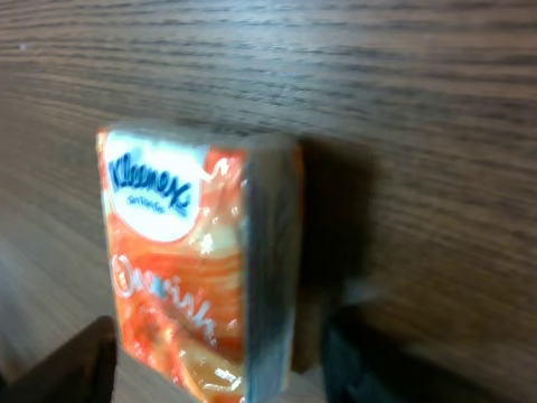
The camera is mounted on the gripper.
1. How far vertically does the orange Kleenex tissue pack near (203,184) sit from the gripper's forward line, in the gripper's own frame? Give it in millimetres. Tell me briefly.
44 millimeters up in the wrist view.
2. Lateral offset, tool tip to the orange Kleenex tissue pack? Give it in millimetres. Tell me briefly.
It's 3 millimeters to the left.
